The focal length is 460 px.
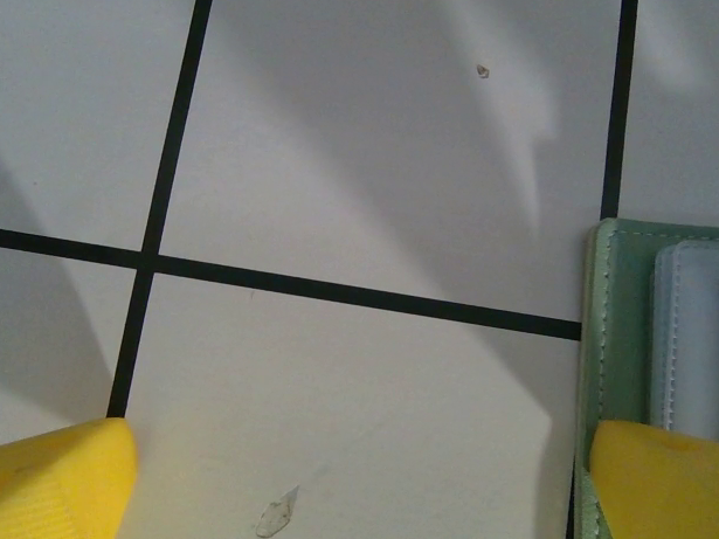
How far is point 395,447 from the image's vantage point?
97 mm

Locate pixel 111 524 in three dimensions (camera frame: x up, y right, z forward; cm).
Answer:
(-4.8, -4.7, 8.6)

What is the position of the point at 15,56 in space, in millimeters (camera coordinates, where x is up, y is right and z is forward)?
(50, -80, 107)

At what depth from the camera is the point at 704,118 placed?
0.107 metres

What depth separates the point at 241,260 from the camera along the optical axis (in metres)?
0.102

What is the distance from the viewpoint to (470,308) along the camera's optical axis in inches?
3.98

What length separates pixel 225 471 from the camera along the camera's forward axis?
0.096 meters

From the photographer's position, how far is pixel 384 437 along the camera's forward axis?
9.7 cm

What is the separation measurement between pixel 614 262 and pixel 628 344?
18mm

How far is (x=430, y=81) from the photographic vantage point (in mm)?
107

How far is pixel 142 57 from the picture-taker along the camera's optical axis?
107mm

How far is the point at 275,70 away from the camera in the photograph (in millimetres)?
107

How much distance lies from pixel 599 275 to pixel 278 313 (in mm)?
71

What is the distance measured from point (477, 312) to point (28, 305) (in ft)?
0.323

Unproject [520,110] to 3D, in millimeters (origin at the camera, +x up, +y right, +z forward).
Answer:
(37, 37, 107)

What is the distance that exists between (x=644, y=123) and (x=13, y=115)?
0.477 feet

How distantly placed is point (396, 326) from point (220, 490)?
0.167 feet

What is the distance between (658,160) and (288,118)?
0.085 meters
